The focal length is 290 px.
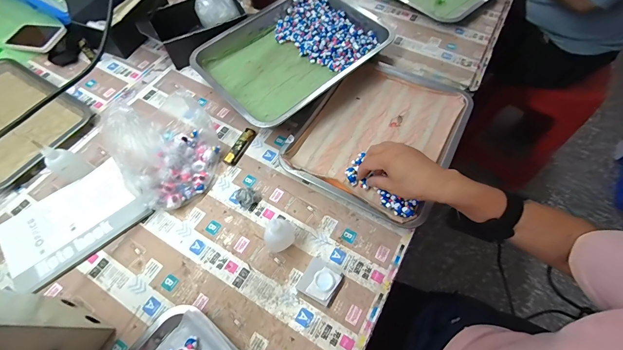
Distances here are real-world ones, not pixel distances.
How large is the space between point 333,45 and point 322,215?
349 mm

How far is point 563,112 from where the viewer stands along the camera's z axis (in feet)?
2.935

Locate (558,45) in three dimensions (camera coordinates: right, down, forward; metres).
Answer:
(0.626, -0.328, 0.735)

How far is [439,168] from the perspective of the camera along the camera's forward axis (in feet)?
1.266

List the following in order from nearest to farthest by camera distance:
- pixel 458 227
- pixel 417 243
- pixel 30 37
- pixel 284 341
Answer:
pixel 284 341, pixel 458 227, pixel 30 37, pixel 417 243

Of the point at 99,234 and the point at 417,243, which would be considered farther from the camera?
the point at 417,243

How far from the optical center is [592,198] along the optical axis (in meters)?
1.116

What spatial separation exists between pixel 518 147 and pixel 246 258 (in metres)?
1.227

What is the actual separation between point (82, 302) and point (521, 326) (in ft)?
2.114

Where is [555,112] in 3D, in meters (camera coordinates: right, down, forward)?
(0.756, -0.195, 0.897)

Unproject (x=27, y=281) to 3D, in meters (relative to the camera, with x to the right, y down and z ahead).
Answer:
(-0.400, 0.151, 0.409)

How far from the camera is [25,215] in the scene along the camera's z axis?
459mm

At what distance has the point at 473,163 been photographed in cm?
112.0

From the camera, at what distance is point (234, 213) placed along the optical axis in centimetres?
46.3

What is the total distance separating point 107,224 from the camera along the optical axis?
0.443 metres

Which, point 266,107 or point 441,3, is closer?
point 266,107

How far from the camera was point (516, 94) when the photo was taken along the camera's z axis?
2.981ft

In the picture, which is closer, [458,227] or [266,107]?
[458,227]

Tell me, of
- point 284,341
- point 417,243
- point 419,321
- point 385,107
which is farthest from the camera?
point 417,243

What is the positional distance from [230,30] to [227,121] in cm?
21.0

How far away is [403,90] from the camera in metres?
0.571

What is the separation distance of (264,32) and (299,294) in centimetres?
53.8

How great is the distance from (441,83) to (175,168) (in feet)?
1.664
